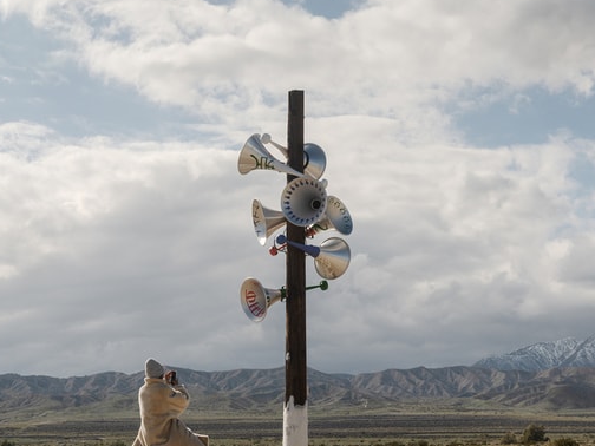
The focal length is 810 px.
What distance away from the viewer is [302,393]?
14604mm

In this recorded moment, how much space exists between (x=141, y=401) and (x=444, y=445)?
39613 millimetres

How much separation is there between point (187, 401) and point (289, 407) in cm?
236

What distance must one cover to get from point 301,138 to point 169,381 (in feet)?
17.6

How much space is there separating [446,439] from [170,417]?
56.5m

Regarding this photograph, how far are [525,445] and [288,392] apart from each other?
105 ft

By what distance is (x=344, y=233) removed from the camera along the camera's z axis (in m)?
15.7

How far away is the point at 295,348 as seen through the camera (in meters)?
14.6

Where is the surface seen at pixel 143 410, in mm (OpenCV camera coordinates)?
(-2514, 3053, 13104)

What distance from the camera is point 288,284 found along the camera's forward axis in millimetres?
14979

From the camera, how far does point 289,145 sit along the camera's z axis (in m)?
15.7

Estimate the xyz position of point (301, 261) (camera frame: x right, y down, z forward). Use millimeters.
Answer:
(76, 720, 15132)

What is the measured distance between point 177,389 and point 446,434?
68.1 metres

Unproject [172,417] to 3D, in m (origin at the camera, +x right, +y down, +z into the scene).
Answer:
(-2.00, 3.12, 12.91)

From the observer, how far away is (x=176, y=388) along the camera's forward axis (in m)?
13.2

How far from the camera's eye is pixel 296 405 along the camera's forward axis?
1444 cm

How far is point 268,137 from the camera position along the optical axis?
15.6 metres

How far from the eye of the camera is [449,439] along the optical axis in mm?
65662
